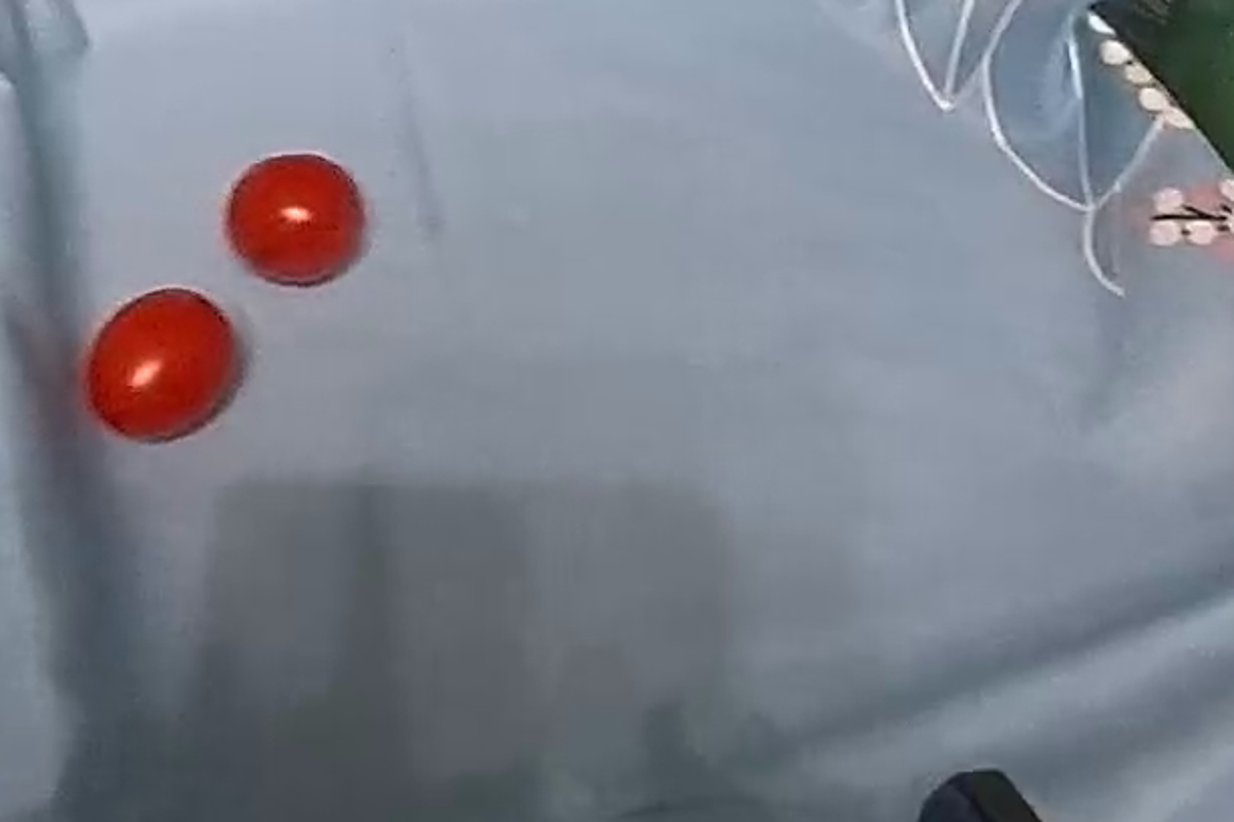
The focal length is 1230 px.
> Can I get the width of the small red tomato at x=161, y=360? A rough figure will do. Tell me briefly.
The width across the small red tomato at x=161, y=360 works out to 0.03 m.
